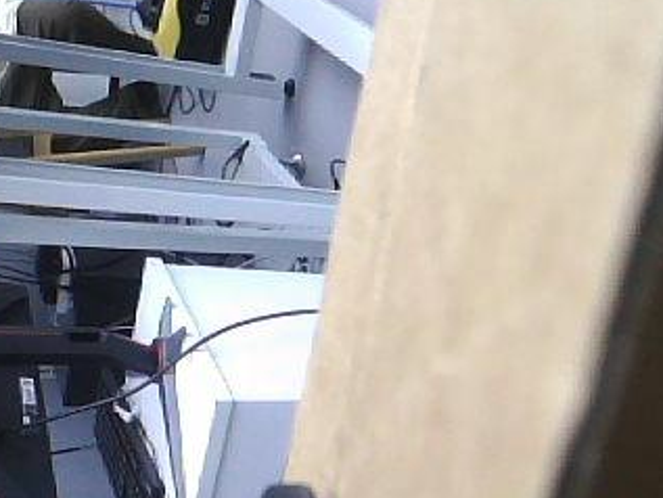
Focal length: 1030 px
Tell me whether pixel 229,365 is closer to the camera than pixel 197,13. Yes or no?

Yes.

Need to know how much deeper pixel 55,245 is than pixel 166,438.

0.43 m.

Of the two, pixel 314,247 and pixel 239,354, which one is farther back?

Pixel 314,247.

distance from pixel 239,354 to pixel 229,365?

0.04 m.

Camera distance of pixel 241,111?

2.95 m.

